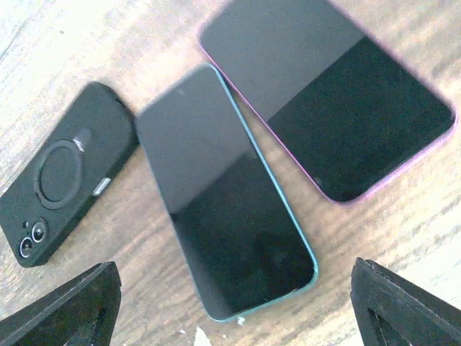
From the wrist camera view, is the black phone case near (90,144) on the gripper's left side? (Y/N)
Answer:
Y.
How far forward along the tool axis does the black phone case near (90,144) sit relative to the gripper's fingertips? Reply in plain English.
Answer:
5.1 inches more.
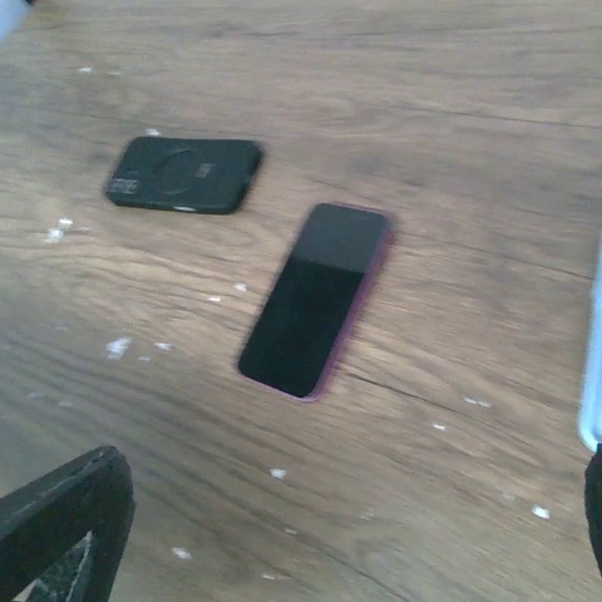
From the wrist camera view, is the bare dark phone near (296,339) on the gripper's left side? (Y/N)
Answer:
Y.
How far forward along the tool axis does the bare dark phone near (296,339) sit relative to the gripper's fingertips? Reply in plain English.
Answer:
8.8 inches more.
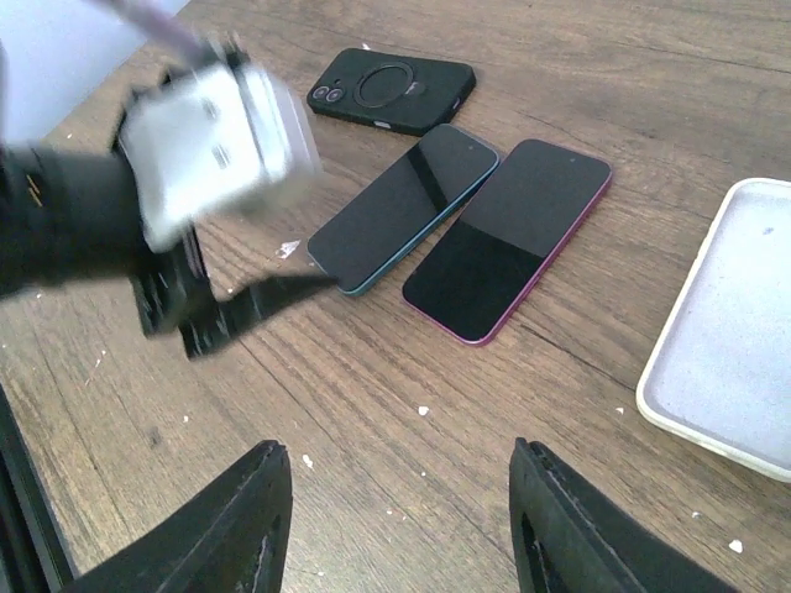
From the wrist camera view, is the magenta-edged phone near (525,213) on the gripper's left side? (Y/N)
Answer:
N.
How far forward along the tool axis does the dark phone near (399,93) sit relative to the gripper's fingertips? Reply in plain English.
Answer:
14.5 inches more.
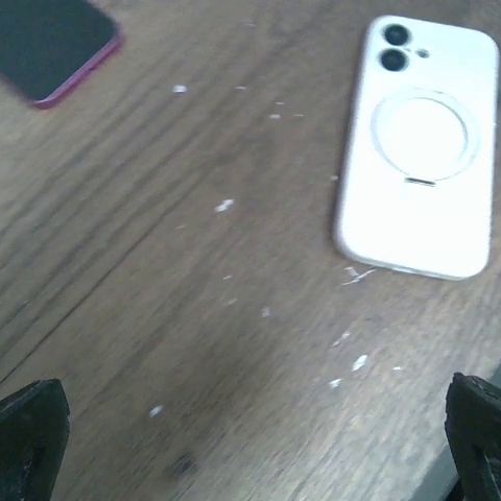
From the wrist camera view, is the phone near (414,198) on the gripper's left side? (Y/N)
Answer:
N.
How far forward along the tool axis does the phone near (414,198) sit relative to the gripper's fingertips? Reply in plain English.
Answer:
5.1 inches more.
